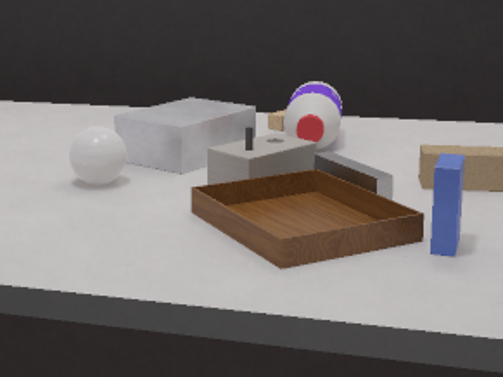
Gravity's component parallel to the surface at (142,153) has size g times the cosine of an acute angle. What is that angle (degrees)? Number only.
0
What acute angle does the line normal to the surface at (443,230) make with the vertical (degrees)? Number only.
90
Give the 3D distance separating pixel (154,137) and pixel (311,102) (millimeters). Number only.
185
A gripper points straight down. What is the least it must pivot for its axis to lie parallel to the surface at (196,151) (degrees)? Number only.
0
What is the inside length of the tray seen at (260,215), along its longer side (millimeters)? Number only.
147
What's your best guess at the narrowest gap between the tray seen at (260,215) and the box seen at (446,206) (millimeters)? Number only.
8
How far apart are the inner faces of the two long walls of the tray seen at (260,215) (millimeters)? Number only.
127
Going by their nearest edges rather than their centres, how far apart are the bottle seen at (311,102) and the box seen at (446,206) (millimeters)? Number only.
254
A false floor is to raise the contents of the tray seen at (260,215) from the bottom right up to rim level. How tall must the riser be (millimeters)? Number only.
21
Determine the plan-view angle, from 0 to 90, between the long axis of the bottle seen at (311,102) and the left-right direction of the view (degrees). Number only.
83
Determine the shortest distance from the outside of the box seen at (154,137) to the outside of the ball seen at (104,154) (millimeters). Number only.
47
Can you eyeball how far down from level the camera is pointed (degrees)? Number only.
16
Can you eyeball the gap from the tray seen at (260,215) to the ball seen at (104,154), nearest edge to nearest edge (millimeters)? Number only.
103
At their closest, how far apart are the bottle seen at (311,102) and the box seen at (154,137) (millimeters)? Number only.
32
